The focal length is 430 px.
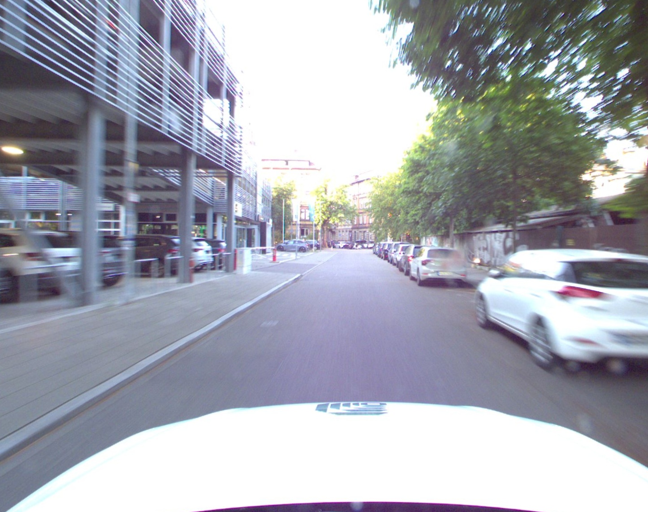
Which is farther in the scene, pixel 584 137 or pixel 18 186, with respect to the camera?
pixel 18 186

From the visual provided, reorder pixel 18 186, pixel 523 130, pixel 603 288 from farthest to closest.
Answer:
pixel 18 186
pixel 523 130
pixel 603 288

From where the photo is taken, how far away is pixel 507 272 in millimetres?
7140

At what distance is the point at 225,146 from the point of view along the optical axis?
18278 millimetres

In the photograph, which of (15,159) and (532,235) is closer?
(532,235)

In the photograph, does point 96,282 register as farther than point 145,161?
No

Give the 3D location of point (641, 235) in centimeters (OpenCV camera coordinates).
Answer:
(650, -41, 853)

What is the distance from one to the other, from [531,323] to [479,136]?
25.9ft

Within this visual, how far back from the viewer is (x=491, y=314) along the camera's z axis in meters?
7.38

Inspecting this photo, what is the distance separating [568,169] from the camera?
15.5m

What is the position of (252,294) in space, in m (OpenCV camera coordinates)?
(-1.88, 1.01, 11.80)

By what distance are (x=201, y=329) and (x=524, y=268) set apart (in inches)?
205

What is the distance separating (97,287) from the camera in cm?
962

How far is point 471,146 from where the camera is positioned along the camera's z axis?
1455cm

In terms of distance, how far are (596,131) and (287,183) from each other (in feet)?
207

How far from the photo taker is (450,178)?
15.8 meters

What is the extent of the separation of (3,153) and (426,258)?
19.6 metres

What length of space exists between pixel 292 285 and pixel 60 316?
843cm

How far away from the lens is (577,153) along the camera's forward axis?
14322 mm

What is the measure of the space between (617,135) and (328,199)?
199 feet

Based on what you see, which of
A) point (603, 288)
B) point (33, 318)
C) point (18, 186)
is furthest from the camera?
point (18, 186)

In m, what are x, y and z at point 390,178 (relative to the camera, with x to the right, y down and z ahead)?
(7.57, -8.61, 47.97)

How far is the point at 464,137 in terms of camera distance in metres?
15.7
